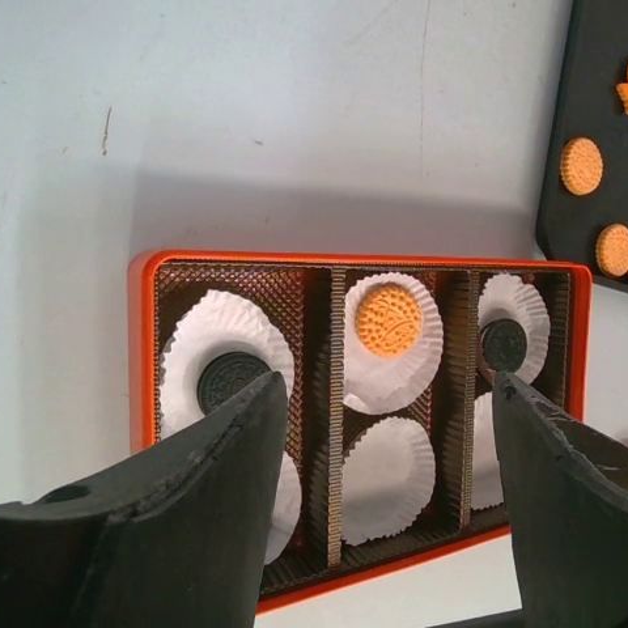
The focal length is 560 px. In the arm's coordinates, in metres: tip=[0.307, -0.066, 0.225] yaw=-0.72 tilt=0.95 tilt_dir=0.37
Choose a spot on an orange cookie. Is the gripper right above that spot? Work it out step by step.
Orange cookie: pixel (389, 313)
Where the gripper would land: (199, 326)
Offset right in the picture ~ 0.126 m
Offset up in the picture ~ 0.002 m
Picture right, in the arm's axes = (cos(yaw), sin(yaw)) = (cos(-0.72), sin(-0.72)) = (0.752, -0.659)
Picture up, in the arm's axes = (-sin(yaw), cos(yaw)) = (0.659, 0.752)
Move = offset right * picture right + offset up * picture up = 0.126 * (0.752, -0.659) + 0.002 * (0.659, 0.752) = (0.096, -0.082) m
New position = tip + move = (0.307, -0.066) + (0.096, -0.082) = (0.403, -0.148) m
Length of the move = sqrt(0.096**2 + (-0.082)**2) = 0.126 m
Lined up (within 0.02 m)? 0.126 >= 0.02, so no
